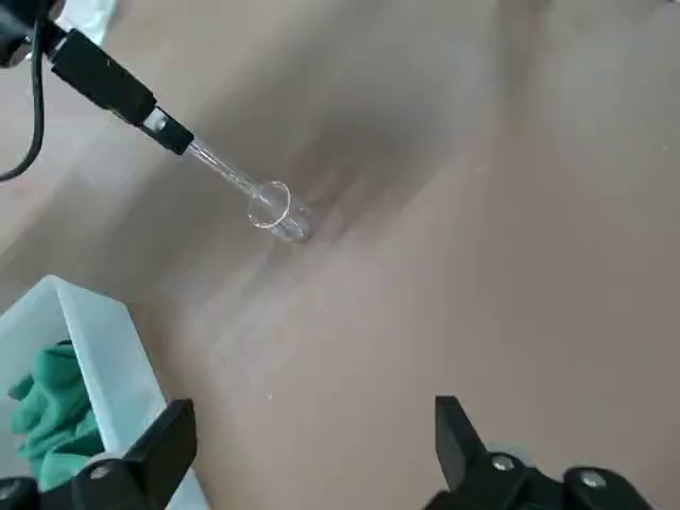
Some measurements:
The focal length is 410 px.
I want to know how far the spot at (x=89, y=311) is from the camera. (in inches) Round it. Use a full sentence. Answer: The camera's distance to the spot at (x=89, y=311) comes out to 17 inches.
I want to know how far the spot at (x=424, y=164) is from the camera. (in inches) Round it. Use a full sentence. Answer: The camera's distance to the spot at (x=424, y=164) comes out to 16 inches.
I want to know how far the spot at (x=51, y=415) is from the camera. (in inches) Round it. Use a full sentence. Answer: The camera's distance to the spot at (x=51, y=415) comes out to 17 inches.
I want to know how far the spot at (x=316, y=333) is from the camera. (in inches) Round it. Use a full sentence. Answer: The camera's distance to the spot at (x=316, y=333) comes out to 16 inches.
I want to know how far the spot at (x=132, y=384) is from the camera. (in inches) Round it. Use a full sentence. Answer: The camera's distance to the spot at (x=132, y=384) comes out to 17 inches.
